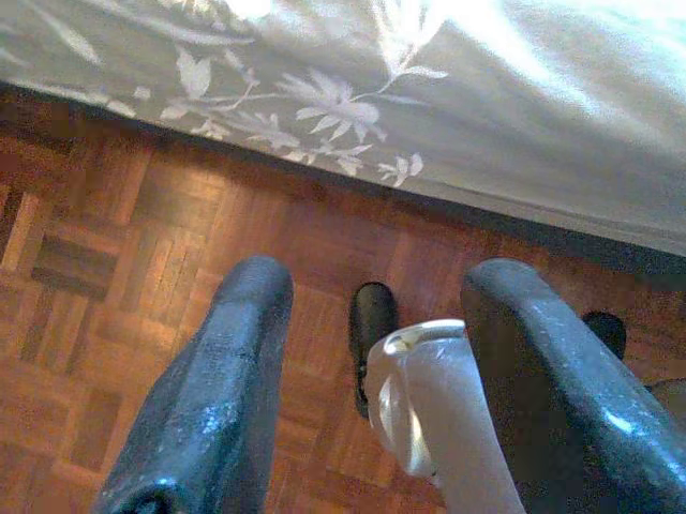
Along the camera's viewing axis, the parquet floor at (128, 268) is 67.8 centimeters out.
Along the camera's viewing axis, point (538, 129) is 26.9 centimeters out.
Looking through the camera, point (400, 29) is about 24.7 centimeters away.
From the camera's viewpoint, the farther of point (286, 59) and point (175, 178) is point (175, 178).
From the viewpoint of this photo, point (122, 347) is 67.4 centimeters away.
